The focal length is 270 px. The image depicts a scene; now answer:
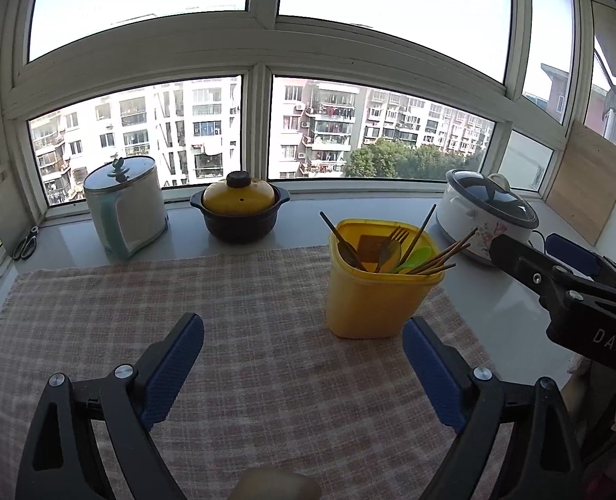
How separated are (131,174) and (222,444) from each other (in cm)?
47.0

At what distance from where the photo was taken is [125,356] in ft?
0.95

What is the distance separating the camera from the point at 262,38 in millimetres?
409

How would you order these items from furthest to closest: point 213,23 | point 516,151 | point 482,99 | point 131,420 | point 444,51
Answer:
point 516,151 > point 482,99 > point 444,51 > point 213,23 > point 131,420

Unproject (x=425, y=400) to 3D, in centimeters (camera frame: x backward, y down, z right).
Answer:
(-29.4, 20.4, 16.0)

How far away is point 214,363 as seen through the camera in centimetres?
31.6

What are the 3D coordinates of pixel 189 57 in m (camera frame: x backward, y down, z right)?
(-0.395, -0.392, -0.239)

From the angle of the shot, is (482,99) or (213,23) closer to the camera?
(213,23)

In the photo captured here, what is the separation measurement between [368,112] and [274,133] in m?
0.26

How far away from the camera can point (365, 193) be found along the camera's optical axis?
0.76 m

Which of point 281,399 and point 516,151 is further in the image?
point 516,151

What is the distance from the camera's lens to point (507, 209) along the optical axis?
1.531 ft

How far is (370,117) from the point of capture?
0.66 metres

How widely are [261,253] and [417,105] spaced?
0.62m

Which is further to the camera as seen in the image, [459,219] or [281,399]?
[459,219]

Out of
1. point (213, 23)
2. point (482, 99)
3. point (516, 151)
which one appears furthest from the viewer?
point (516, 151)

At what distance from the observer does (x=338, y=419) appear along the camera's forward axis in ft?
0.90

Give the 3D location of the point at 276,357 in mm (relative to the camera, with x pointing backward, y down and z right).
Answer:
(-336, 145, -42)

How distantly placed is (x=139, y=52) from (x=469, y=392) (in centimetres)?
66.4

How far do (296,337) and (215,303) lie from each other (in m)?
0.14

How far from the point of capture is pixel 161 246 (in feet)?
1.59

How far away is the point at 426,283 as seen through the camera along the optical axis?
0.28m

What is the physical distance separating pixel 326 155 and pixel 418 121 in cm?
31.7
